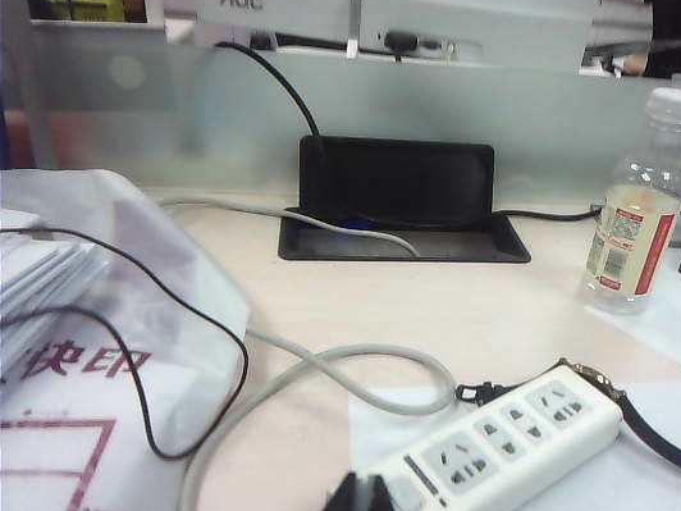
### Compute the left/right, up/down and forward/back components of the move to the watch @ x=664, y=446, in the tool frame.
right by 17.2 cm, down by 22.6 cm and forward by 21.8 cm

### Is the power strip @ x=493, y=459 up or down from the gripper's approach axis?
down

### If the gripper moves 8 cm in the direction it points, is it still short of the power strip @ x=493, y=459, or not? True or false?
true

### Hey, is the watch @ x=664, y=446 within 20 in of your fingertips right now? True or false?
true

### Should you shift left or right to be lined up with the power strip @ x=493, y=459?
right

